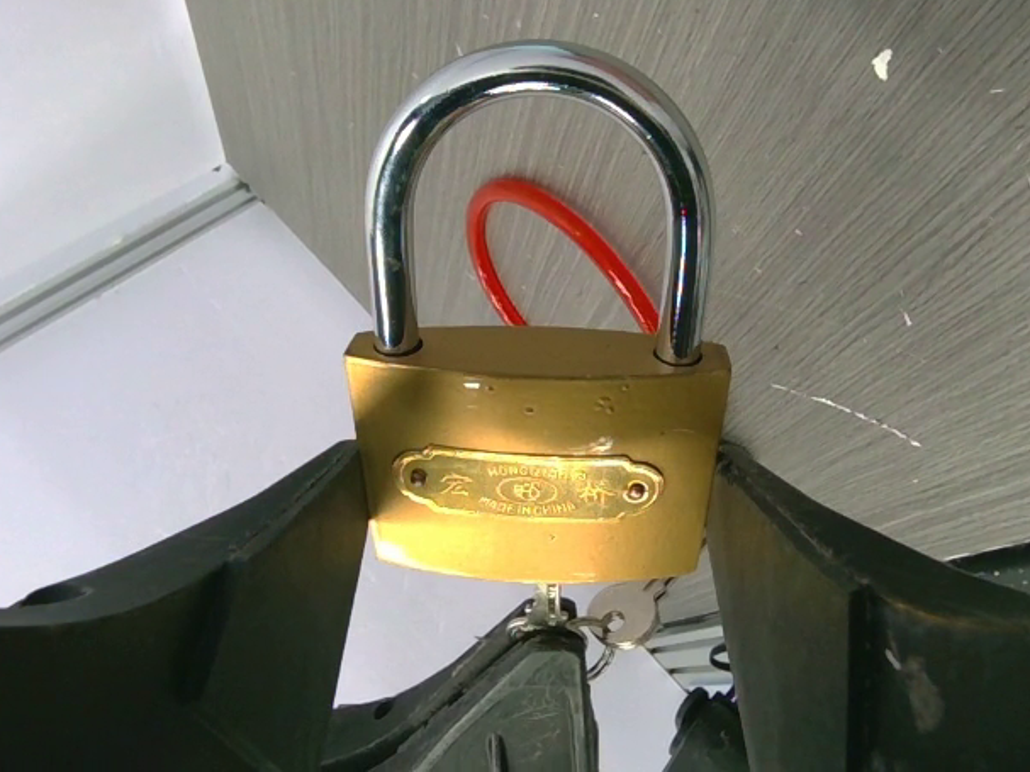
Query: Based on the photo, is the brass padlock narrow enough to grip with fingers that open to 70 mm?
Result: Yes.
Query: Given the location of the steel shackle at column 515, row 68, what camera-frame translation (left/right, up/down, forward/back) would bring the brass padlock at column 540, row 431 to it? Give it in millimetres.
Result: 3 mm left, 53 mm up, 25 mm back.
